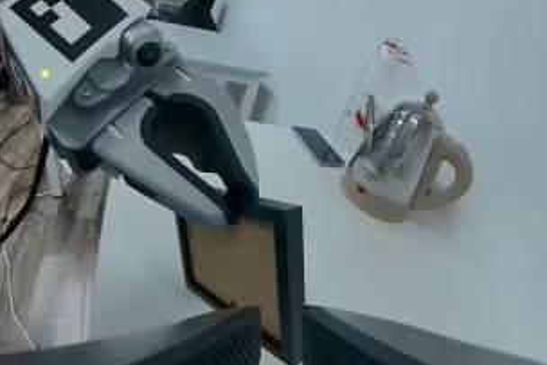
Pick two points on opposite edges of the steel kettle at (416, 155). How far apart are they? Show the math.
True size ≈ 21.6 cm
Edge pixels: (349, 162), (467, 151)
Size in pixels = √((467 - 349)² + (162 - 151)²) = 119 px
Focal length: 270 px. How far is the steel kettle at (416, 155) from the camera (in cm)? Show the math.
Depth = focal length × true size / size in pixels = 270 × 21.6 / 119 = 49.0 cm
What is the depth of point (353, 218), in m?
0.470
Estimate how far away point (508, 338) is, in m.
0.322
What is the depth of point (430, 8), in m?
0.551
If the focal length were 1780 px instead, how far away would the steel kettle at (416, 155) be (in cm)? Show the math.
Depth = focal length × true size / size in pixels = 1780 × 21.6 / 119 = 323.1 cm
